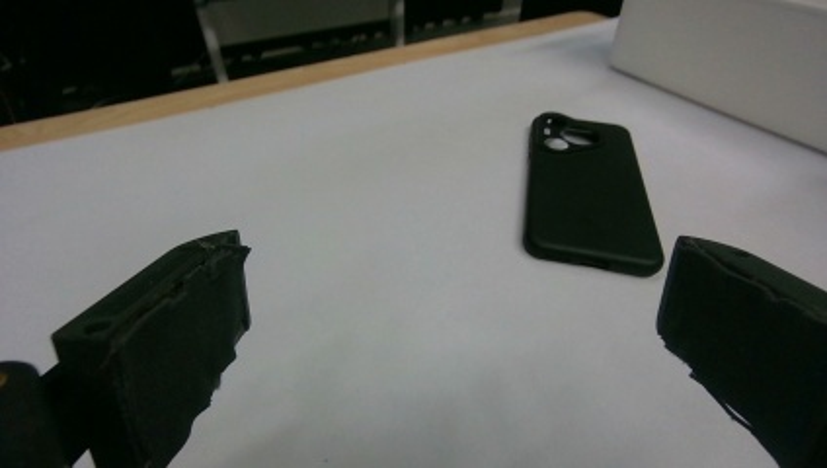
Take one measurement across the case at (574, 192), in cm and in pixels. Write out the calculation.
True size: about 7.7 cm
Endpoints: (527, 190), (646, 197)
Size in pixels = sqrt((646 - 527)^2 + (197 - 190)^2) = 119 px
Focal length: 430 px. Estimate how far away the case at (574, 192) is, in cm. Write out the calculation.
Depth = focal length * true size / size in pixels = 430 * 7.7 / 119 = 27.8 cm
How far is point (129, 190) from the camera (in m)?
0.284
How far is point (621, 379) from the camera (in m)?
0.188
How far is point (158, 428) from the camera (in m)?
0.062
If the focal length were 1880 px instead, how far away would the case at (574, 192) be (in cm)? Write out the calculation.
Depth = focal length * true size / size in pixels = 1880 * 7.7 / 119 = 121.6 cm
